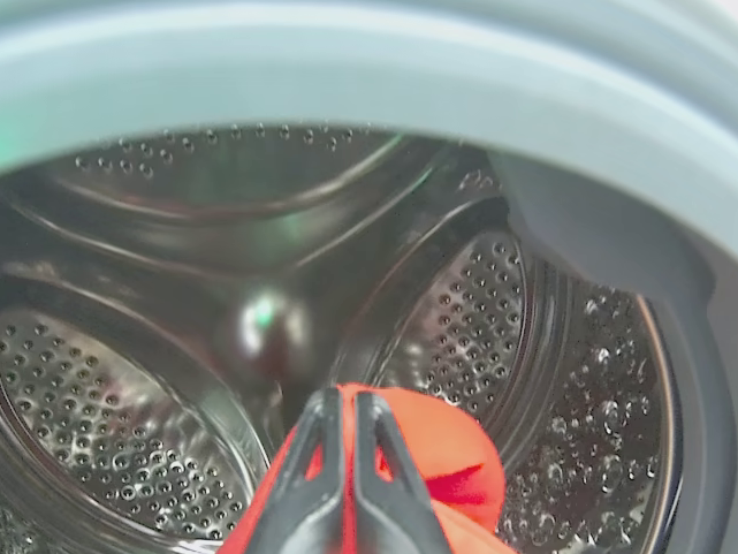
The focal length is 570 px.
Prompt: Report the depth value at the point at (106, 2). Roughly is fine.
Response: 3 inches or so.

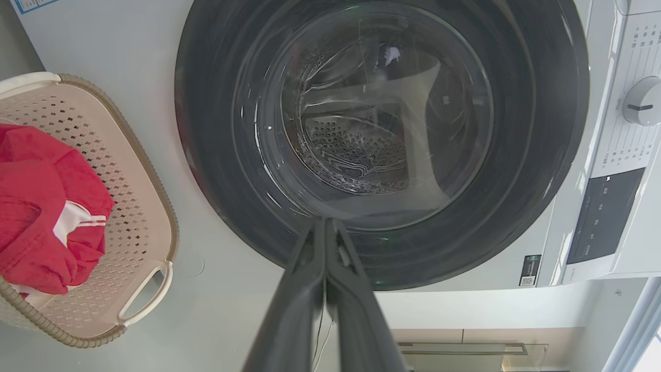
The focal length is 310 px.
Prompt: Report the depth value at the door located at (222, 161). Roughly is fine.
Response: 15 inches or so.

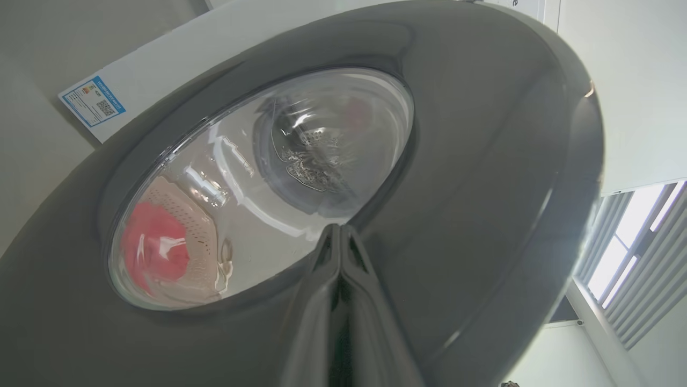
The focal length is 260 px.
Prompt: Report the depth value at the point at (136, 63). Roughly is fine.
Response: 14 inches or so.

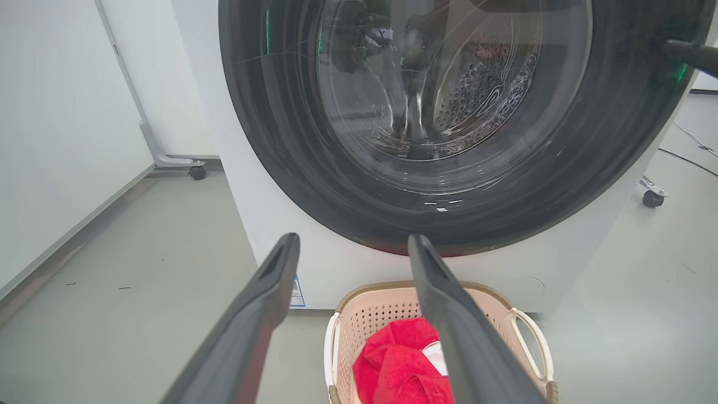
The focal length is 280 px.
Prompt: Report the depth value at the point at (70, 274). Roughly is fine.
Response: 26 inches or so.

